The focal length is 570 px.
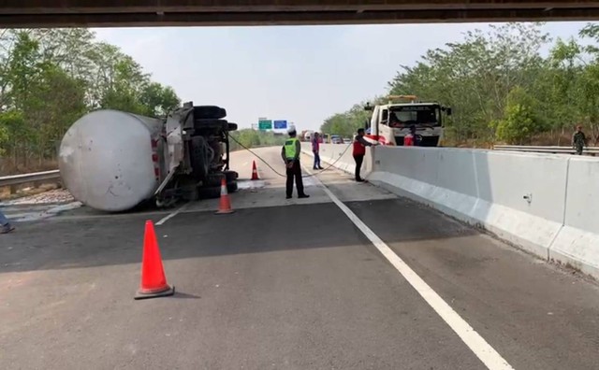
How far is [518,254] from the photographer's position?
23.9ft

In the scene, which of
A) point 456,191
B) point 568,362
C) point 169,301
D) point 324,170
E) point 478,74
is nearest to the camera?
point 568,362

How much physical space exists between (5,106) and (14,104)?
0.75 m

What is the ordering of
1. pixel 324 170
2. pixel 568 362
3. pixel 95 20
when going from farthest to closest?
pixel 324 170 → pixel 95 20 → pixel 568 362

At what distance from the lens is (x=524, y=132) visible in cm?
4109

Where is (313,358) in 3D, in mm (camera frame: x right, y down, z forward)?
(100, 1275, 4188)

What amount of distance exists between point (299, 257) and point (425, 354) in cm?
357

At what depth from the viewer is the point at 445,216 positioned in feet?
34.9

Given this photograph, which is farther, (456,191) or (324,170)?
(324,170)

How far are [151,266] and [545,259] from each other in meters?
4.61

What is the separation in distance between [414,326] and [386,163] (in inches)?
505

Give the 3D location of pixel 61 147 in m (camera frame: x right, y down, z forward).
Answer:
(-5.49, -0.87, 13.13)

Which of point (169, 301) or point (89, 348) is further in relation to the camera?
point (169, 301)

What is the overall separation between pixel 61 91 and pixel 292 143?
2689 centimetres

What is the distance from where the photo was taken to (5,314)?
18.7 feet

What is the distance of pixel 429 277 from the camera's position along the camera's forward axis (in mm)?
6281

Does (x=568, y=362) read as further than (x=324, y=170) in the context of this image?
No

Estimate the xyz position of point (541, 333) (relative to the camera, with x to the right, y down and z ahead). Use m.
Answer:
(1.93, 1.18, 4.55)

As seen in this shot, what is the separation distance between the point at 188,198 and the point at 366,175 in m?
6.96

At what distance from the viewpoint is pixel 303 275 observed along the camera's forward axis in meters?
6.65

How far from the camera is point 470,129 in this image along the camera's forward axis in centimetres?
5416

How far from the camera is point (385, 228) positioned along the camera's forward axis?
9539 mm

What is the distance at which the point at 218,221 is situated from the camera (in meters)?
11.2
